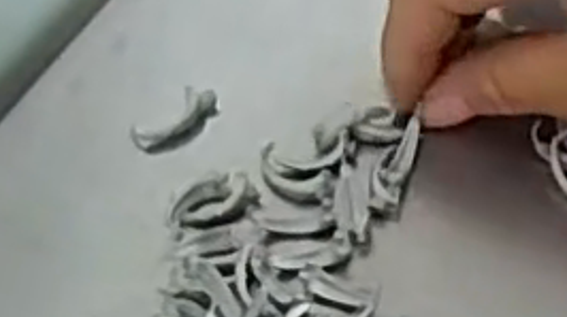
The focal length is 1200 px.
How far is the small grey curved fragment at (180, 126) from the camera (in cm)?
31.6
